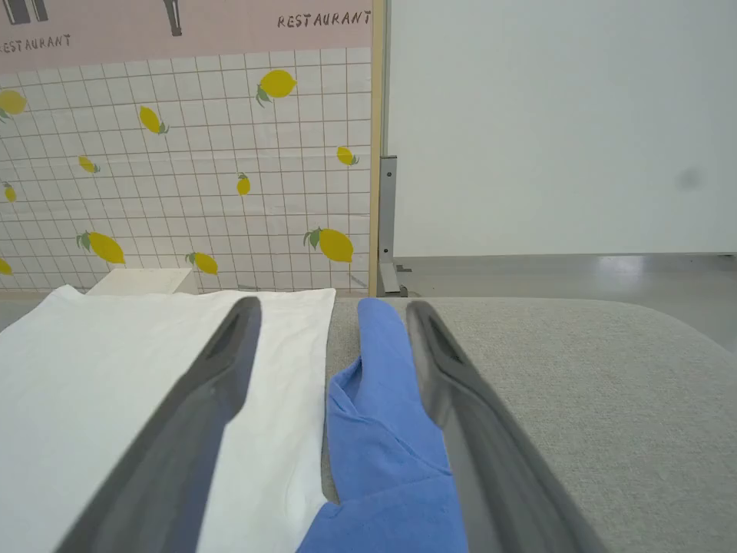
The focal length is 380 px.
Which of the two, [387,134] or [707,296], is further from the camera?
[707,296]

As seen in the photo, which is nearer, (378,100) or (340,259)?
(378,100)

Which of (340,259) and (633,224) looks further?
(633,224)

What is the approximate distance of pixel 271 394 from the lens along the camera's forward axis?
0.287 metres

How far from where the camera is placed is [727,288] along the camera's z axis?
1173 mm

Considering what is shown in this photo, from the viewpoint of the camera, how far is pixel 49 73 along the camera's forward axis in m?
0.704

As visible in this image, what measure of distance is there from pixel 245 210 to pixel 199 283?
255 mm

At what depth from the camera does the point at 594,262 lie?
1194mm

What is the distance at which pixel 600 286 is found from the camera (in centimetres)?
118.9

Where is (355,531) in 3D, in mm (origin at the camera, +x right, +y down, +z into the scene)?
(-7, 131, 194)

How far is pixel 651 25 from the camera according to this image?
0.866m

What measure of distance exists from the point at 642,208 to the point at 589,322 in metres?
0.877

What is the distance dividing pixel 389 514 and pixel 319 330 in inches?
7.57

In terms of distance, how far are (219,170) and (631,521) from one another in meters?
0.857

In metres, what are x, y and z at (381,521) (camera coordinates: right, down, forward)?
(0.007, 0.126, 0.196)

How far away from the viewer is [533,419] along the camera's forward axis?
282 millimetres

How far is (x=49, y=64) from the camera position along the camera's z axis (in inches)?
27.41
